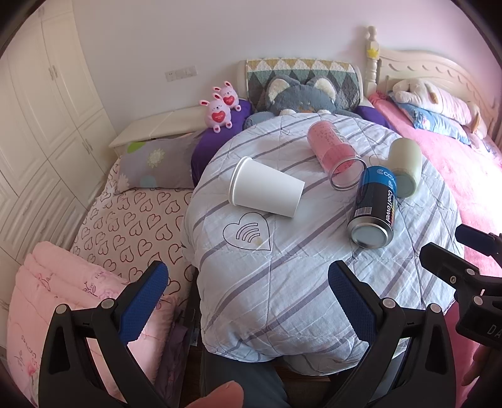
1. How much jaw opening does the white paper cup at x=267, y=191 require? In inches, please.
2.4 inches.
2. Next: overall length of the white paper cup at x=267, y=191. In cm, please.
9.5 centimetres.
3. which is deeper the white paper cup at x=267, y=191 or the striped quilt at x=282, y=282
The white paper cup.
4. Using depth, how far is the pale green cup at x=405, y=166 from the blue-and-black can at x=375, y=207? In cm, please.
13.2 centimetres.
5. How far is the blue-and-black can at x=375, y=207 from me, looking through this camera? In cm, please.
19.8 centimetres.
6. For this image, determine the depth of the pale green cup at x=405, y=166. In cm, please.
23.6 centimetres.
